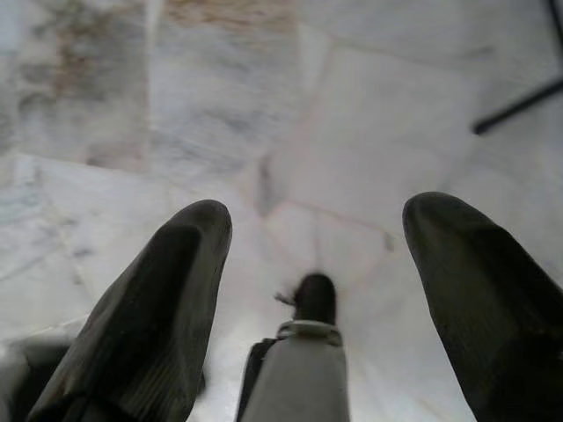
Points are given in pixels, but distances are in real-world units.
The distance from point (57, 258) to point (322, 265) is 21.1 inches.
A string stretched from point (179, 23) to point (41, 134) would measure 15.1 inches.
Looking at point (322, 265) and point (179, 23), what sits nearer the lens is point (322, 265).
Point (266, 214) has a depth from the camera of 26.0 inches.
